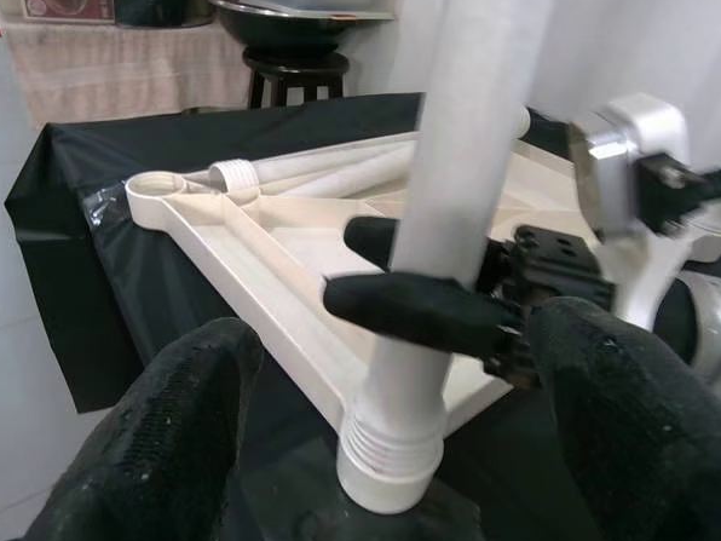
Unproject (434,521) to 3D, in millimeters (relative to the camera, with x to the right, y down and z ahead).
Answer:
(39, 130, 250)

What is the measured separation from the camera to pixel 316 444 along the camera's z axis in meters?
0.28

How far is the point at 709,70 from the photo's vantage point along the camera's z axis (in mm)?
719

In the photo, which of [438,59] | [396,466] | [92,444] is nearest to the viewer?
[92,444]

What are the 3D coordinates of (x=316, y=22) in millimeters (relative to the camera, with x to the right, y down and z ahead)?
(-84, -482, 955)

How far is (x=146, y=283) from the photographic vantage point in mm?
395

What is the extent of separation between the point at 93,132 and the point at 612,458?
2.187 feet

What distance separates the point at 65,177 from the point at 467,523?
549mm

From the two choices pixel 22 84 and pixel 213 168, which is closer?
pixel 213 168

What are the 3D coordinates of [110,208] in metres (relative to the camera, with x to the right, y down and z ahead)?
(-0.244, -0.060, 0.479)

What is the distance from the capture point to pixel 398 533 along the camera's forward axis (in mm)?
243

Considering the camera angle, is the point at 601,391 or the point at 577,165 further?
the point at 577,165

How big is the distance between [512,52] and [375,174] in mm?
352

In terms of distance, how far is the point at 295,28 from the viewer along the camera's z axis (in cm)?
96.2

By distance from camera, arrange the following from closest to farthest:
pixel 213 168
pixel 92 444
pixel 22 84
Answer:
1. pixel 92 444
2. pixel 213 168
3. pixel 22 84

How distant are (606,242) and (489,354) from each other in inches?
2.67

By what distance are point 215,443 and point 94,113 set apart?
1239 millimetres

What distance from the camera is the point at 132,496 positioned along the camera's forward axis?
0.06m

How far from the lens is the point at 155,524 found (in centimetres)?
5.9

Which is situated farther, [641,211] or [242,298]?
[242,298]

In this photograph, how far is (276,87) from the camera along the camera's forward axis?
1061mm

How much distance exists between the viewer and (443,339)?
18.2 cm

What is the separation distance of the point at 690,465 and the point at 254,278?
0.32 metres
